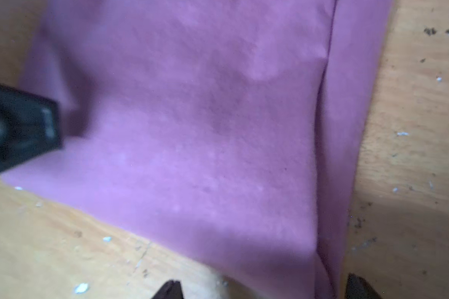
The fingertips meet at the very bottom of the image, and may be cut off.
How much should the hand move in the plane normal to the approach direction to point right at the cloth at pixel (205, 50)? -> Move 0.024 m to the left and 0.072 m up.
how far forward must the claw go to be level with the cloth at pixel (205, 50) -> 0.065 m from the fingertips.
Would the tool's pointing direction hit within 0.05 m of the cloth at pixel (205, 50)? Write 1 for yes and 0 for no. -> 0
